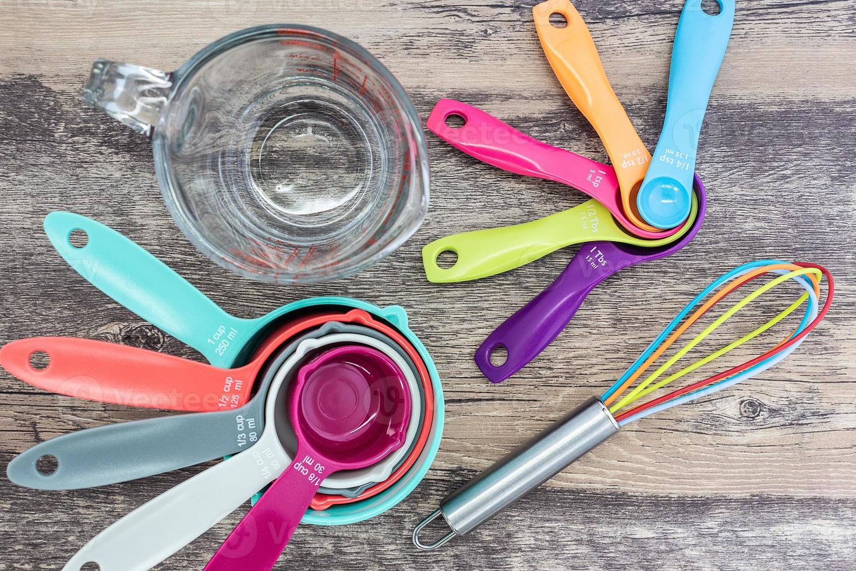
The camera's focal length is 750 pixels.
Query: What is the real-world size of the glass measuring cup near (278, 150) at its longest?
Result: 14.5 cm
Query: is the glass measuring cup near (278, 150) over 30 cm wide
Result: no
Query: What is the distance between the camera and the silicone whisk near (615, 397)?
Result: 32.0 cm
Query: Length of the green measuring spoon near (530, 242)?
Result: 11.6 cm
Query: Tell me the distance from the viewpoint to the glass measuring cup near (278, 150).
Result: 30.8 cm
